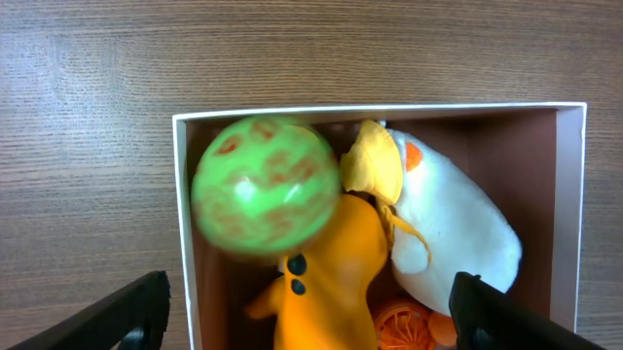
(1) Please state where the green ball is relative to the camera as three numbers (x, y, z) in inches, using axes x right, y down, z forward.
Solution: (-0.8, 0.3, 5.3)
